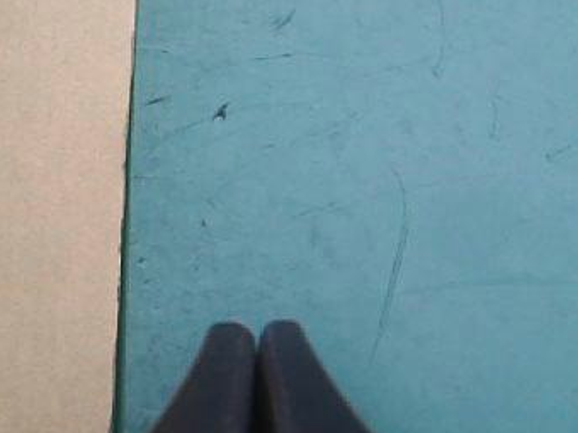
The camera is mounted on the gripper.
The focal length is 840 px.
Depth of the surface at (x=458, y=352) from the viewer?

0.224 m

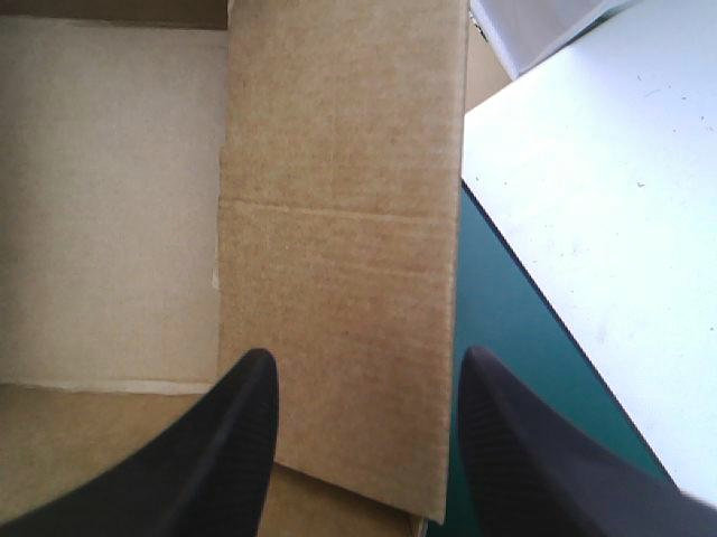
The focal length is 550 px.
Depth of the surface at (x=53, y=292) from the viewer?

0.272 m

